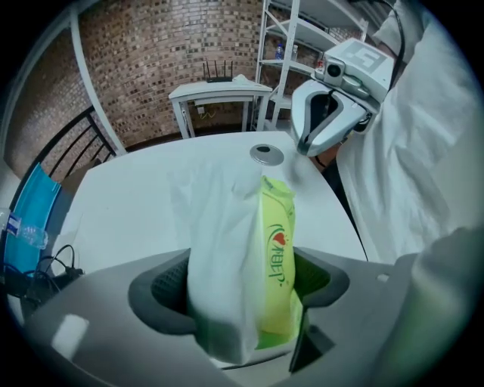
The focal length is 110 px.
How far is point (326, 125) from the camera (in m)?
0.10
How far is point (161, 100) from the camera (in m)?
1.10
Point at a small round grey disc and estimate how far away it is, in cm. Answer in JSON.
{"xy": [267, 153], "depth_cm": 21.8}
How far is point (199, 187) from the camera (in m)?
0.17
